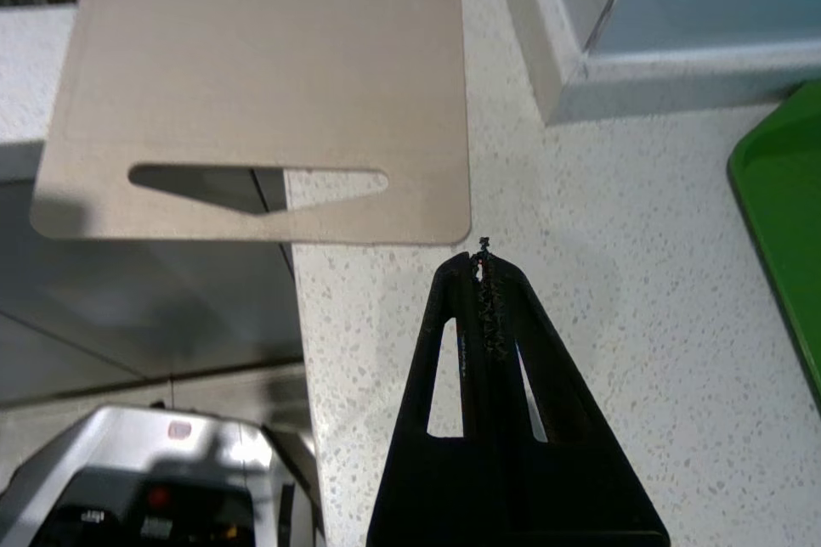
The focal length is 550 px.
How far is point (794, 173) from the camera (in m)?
0.36
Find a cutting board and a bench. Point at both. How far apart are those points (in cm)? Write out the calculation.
Cutting board: pixel (263, 104), depth ≈ 33.6 cm
Bench: pixel (611, 341), depth ≈ 30.7 cm
Offset in the image plane ≈ 25.0 cm
Depth offset = 33.6 - 30.7 = 2.9 cm
Distance = √(offset in the image plane² + depth offset²) = √(25.0² + 2.9²) = 25.2 cm
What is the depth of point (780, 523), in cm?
27.9
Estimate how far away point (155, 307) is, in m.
0.65
